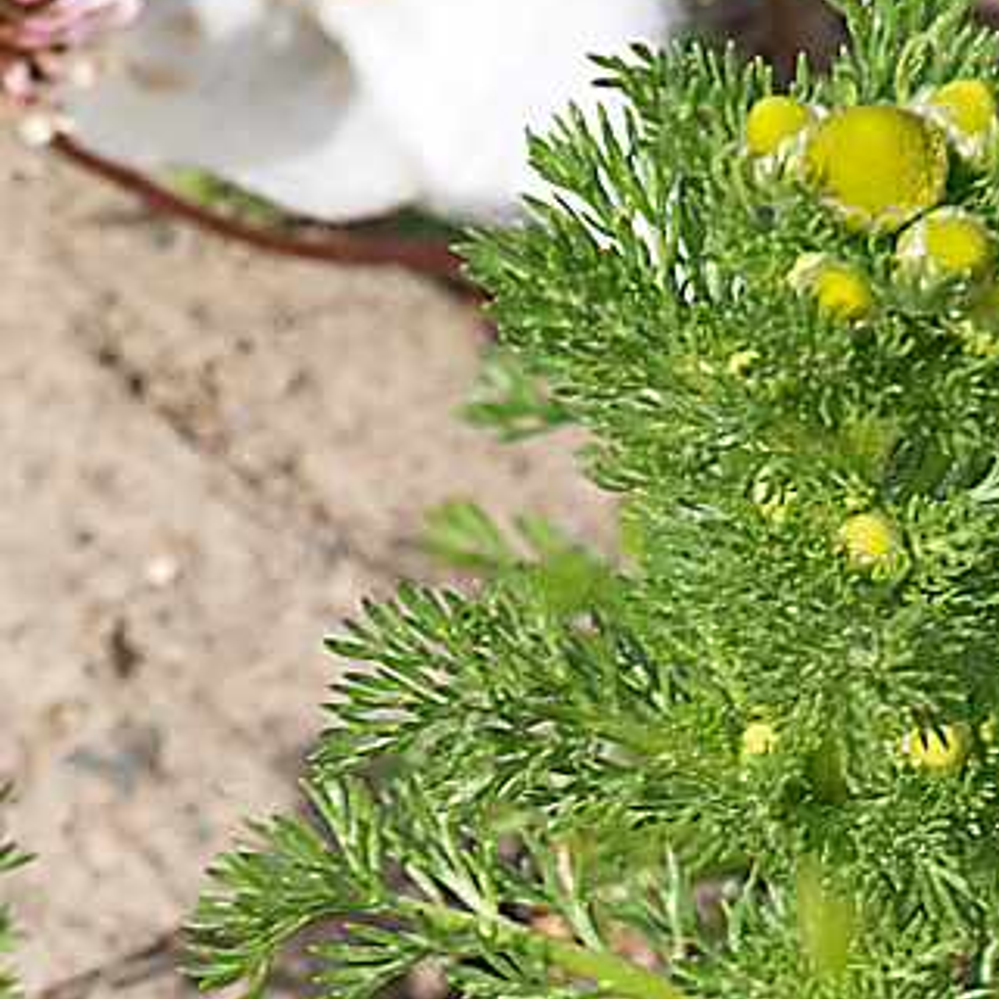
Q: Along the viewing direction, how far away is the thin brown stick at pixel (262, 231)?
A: 0.500 m.
